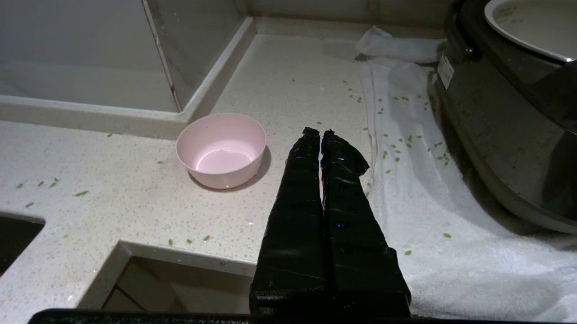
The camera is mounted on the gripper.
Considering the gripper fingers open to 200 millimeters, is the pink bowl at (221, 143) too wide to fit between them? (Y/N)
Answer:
N
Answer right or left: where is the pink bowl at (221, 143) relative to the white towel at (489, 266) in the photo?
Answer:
left
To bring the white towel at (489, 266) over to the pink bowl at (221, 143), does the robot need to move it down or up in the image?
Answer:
up
